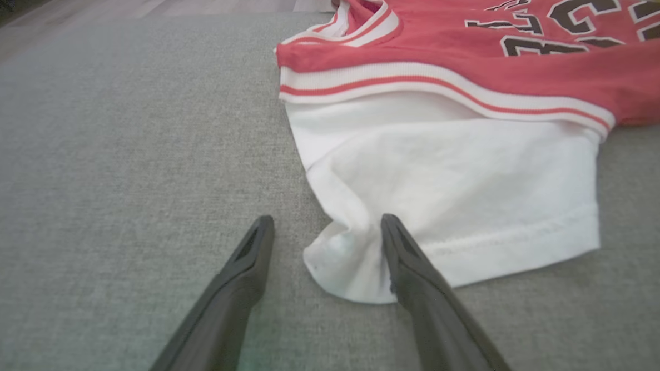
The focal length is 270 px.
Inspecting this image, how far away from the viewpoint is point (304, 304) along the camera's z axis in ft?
0.29

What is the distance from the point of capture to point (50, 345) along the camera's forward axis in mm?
78

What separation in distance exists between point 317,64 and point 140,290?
126 millimetres

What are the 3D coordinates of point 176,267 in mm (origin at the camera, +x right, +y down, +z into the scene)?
(-55, 30, 94)

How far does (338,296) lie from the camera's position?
0.09 meters

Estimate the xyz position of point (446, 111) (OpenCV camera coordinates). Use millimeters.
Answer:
(56, -36, 134)

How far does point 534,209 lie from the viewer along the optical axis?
4.09 inches

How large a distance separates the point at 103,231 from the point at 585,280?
0.593 ft

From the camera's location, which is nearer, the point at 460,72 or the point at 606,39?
the point at 460,72

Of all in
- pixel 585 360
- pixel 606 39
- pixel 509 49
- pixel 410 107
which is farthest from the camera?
pixel 606 39

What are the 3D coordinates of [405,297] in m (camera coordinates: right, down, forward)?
(0.022, 0.034, 0.080)

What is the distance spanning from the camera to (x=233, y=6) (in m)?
1.36

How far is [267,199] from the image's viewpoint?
11.2cm

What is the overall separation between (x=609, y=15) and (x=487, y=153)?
0.21 metres

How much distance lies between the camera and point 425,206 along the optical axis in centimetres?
10.6

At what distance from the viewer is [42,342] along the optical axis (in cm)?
7.8

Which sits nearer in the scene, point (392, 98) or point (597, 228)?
point (597, 228)

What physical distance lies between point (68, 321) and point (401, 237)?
11.4 cm

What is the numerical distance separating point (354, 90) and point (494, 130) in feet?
0.22

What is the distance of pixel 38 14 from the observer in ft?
4.35

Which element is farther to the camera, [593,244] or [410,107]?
[410,107]

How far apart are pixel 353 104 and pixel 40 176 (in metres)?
0.15

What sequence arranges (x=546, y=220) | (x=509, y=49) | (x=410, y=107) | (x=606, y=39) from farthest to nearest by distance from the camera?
(x=606, y=39), (x=509, y=49), (x=410, y=107), (x=546, y=220)
